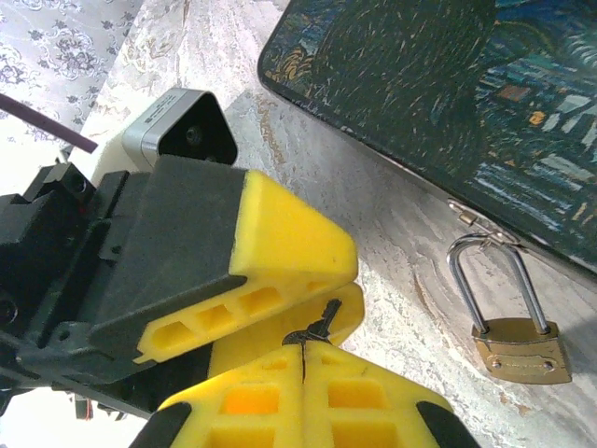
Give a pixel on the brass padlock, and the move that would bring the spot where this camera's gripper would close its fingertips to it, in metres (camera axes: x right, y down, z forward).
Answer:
[521,348], offset (0.083, 0.011, 0.043)

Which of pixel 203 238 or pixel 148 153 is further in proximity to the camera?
pixel 148 153

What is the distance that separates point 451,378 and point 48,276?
0.554ft

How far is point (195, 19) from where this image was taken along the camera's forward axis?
38.0 cm

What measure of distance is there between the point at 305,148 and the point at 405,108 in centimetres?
14.0

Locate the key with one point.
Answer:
(317, 329)

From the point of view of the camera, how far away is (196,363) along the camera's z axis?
0.128 metres

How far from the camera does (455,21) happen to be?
113 mm

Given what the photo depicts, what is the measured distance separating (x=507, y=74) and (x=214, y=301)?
0.326 feet

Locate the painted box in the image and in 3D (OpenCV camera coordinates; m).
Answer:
(448, 104), at (0.045, -0.036, 0.109)

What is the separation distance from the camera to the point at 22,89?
0.480 meters

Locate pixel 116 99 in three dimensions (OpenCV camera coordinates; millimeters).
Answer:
(-234, -159, 460)

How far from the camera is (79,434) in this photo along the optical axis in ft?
1.149

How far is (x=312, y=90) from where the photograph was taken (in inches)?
5.63

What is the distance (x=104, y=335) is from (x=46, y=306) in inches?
1.04

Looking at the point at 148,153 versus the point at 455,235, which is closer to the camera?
the point at 148,153

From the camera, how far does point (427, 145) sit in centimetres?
11.0

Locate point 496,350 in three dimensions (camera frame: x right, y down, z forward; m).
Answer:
(0.078, 0.050, 0.143)

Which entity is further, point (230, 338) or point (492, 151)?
point (230, 338)

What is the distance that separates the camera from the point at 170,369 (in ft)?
0.424
